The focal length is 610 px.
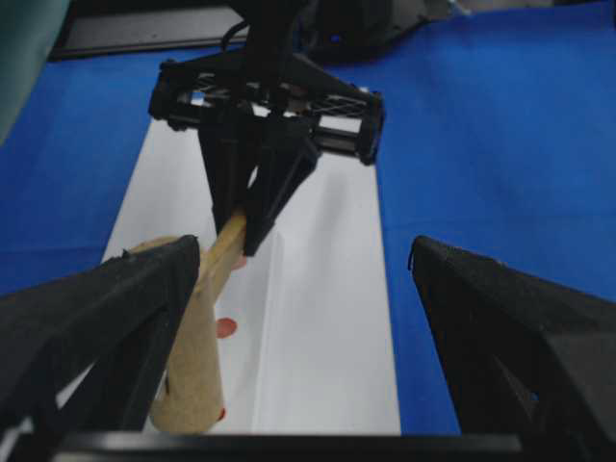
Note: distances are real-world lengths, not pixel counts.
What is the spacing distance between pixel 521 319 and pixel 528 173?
45.2 cm

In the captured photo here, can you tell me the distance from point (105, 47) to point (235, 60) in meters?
0.48

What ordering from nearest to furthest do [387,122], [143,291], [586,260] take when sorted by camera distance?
[143,291] < [586,260] < [387,122]

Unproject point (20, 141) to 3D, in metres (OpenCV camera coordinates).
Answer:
(-0.285, -0.089, 0.628)

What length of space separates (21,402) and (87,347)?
0.049 ft

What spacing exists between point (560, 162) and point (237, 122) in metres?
0.32

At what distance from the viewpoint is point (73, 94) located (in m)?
0.69

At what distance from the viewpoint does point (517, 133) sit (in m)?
0.56

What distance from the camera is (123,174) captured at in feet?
1.87

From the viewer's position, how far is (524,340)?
9.5 cm

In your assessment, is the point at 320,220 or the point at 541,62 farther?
the point at 541,62

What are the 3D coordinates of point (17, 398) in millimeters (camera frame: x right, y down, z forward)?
(-41, 25, 90)

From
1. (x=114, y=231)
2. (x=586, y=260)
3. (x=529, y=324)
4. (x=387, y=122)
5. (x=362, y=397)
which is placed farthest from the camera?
(x=387, y=122)

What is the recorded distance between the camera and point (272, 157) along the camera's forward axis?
0.33 meters

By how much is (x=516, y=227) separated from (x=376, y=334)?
0.15 meters

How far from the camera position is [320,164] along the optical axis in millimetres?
548

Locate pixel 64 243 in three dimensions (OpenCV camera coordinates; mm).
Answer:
(-194, 13, 508)

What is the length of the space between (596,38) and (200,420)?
595 mm

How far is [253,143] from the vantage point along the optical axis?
0.35 metres

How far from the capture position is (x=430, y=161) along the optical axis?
21.32 inches

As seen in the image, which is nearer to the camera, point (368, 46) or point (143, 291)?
point (143, 291)

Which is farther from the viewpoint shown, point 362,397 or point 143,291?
point 362,397

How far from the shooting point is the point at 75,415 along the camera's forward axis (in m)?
0.12
